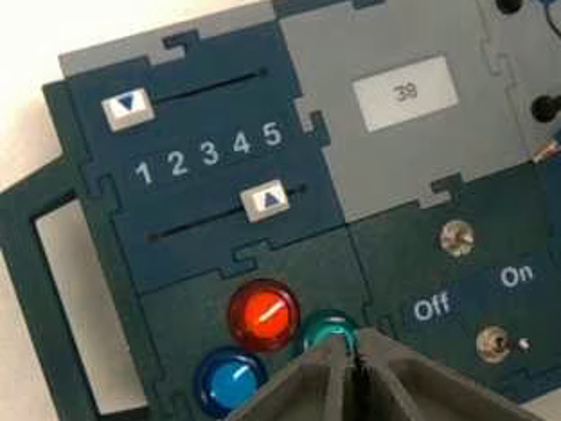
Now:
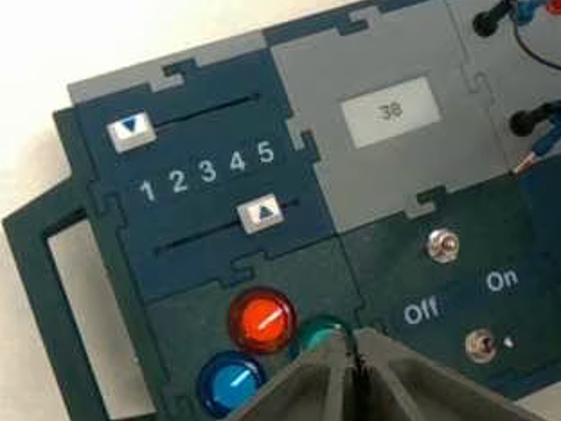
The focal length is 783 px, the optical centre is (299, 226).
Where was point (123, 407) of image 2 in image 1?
[114, 401]
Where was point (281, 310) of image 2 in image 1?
[284, 303]
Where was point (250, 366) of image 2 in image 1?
[251, 362]
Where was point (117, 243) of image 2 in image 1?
[111, 229]
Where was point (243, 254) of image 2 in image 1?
[246, 243]
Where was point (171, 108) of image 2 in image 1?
[172, 84]
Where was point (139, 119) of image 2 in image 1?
[136, 96]
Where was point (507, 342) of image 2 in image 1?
[522, 341]
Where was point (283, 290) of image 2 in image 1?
[287, 282]
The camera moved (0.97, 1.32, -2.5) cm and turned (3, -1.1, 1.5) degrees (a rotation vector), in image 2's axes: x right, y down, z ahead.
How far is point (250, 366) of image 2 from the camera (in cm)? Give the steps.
Match in image 1: (251, 362)
Lens distortion: small
With the camera's turn undone = (251, 362) rotated by (-3, 1.1, -1.5) degrees = (270, 406)
Shift in y = 406 - 366 = 40 px
Pixels from centre = 406 - 226 = 180 px
Depth = (focal length * move down - pixels from centre * move ahead) / shift = (783 * 1.32 - 180 * (-2.5)) / 40 = (1033.56 - (-450)) / 40 = 1483.56 / 40 = 37.1 cm
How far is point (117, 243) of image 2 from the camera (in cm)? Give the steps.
Match in image 1: (111, 229)
Lens distortion: small
With the camera's turn undone = (111, 229) rotated by (-3, 1.1, -1.5) degrees = (127, 275)
Shift in y = 275 - 243 = 32 px
Pixels from centre = 275 - 226 = 49 px
Depth = (focal length * move down - pixels from centre * move ahead) / shift = (783 * 1.32 - 49 * (-2.5)) / 32 = (1033.56 - (-122.5)) / 32 = 1156.06 / 32 = 36.1 cm
